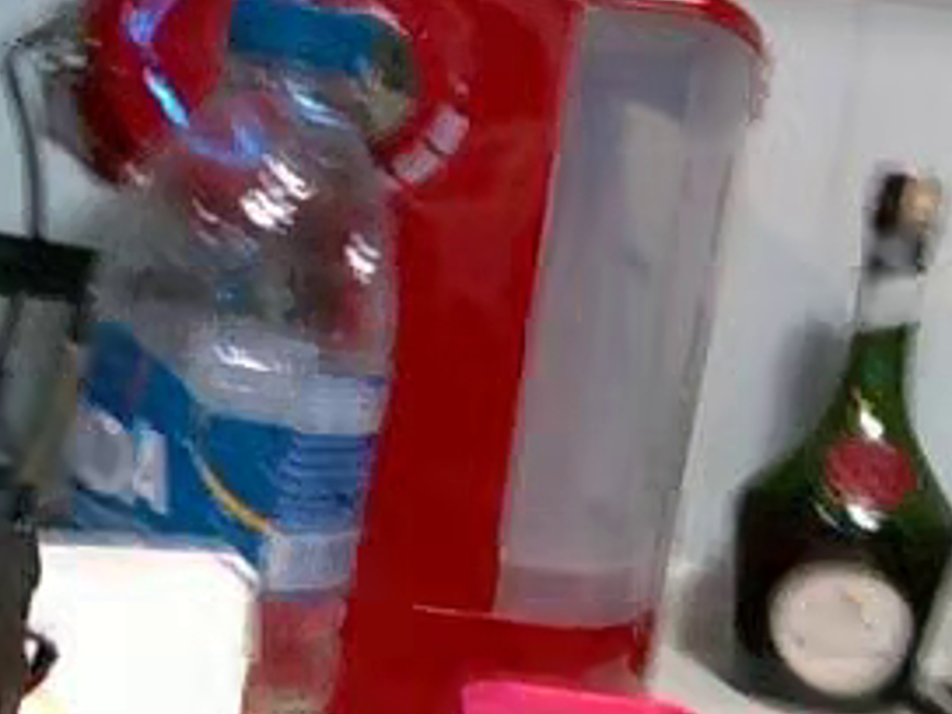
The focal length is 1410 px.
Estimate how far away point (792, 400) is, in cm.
70.2
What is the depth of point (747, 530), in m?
0.632
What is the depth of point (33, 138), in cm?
66.7
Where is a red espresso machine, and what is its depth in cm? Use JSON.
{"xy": [565, 110], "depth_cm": 48.3}
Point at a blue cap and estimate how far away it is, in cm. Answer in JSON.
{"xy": [278, 29], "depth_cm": 27.9}
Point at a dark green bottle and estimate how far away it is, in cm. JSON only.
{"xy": [845, 537], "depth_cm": 60.2}
